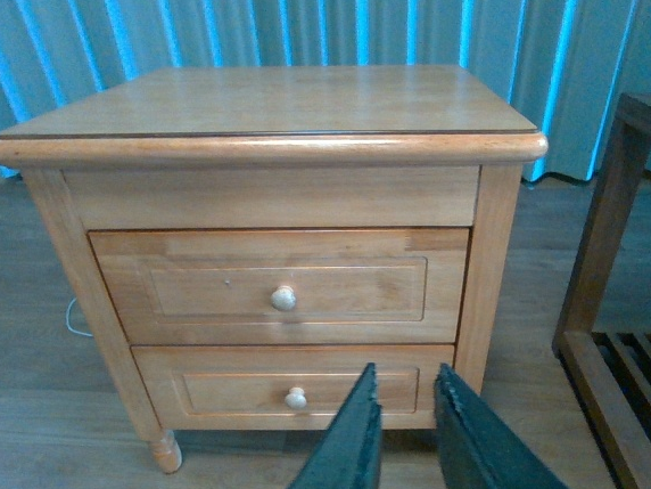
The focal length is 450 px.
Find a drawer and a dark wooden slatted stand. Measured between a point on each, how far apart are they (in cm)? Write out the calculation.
Drawer: pixel (191, 286), depth ≈ 46.9 cm
Dark wooden slatted stand: pixel (649, 386), depth ≈ 72.3 cm
Gap in the image plane ≈ 66.2 cm
Depth gap = 72.3 − 46.9 = 25.4 cm
Total distance = √(gap in the image plane² + depth gap²) = √(66.2² + 25.4²) = 70.9 cm
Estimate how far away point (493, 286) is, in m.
0.471
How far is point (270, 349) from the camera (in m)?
0.518
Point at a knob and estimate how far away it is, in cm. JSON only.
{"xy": [295, 398], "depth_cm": 54.2}
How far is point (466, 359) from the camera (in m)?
0.529
